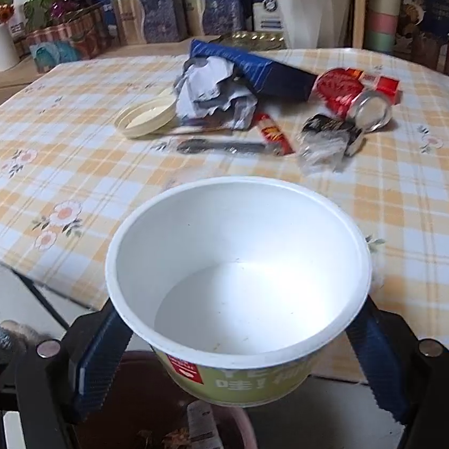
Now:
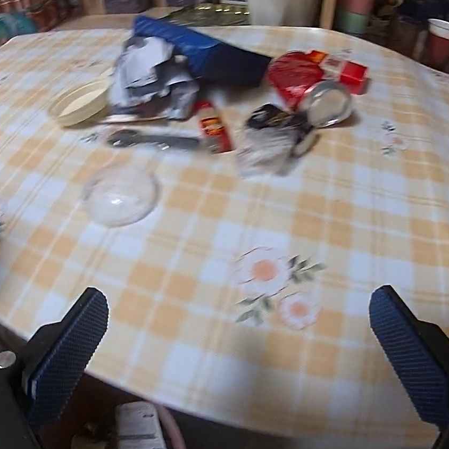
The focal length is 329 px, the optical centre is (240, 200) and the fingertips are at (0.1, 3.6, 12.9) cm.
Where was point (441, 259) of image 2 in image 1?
out of view
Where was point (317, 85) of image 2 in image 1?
[361, 95]
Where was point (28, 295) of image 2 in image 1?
[112, 279]
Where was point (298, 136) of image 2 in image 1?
[349, 138]
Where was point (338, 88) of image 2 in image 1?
[378, 96]
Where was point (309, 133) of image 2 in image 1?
[358, 136]
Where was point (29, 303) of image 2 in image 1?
[113, 286]
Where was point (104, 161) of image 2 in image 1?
[178, 165]
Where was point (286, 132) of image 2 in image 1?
[340, 135]
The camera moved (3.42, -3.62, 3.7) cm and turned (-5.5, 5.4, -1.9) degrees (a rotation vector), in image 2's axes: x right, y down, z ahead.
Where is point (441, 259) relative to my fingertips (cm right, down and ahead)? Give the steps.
Match in image 1: out of view, so can't triangulate
Depth by eye ≈ 23.8 cm
Right of the camera ≈ 17.2 cm
Down from the camera ≈ 5.1 cm
From the fingertips = (right, down, depth) - fingertips = (17.2, 5.1, 23.8) - (0.1, 3.6, 12.9) = (17.1, 1.5, 10.9) cm
Between the fingers? no
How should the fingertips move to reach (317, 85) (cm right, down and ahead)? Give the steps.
Match in image 1: (361, 95)
Lens distortion: too large to triangulate
Depth by eye ≈ 30.7 cm
Right of the camera ≈ 7.7 cm
Down from the camera ≈ -11.4 cm
From the fingertips = (right, down, depth) - fingertips = (7.7, -11.4, 30.7) - (0.1, 3.6, 12.9) = (7.6, -15.0, 17.8) cm
Between the fingers? no
